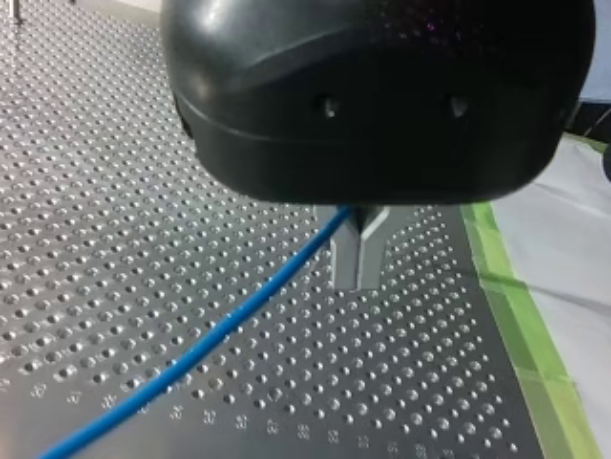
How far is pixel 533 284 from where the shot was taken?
57.3 centimetres

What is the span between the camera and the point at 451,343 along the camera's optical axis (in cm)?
46.9

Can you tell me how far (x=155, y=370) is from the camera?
0.372 meters

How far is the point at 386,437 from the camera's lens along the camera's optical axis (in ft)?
1.242

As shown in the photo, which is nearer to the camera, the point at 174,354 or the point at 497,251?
the point at 174,354

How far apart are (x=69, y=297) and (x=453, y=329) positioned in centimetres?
29.9

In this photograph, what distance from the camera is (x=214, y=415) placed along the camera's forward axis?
35.7 cm

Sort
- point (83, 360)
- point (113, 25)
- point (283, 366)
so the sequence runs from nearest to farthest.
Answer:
point (83, 360) < point (283, 366) < point (113, 25)

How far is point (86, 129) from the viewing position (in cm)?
57.1

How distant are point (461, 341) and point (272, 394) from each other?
17.5 cm

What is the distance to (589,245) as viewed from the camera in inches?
26.98

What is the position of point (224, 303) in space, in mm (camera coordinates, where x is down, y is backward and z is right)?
(55, -435, -61)

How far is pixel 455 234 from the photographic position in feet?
1.982

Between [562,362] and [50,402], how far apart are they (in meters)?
0.394

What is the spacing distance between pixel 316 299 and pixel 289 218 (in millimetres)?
106

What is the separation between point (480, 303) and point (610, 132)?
94.1 centimetres

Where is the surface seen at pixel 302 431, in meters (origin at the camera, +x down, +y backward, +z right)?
(0.128, -0.364, -0.002)

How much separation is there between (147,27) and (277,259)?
47.9 cm

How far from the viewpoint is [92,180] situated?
51.0 cm

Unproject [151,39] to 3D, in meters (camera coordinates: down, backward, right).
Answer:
(-0.252, -0.784, -0.204)

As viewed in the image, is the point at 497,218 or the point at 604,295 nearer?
the point at 604,295

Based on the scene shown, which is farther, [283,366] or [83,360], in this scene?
[283,366]

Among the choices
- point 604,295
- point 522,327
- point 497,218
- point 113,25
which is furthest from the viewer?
point 113,25
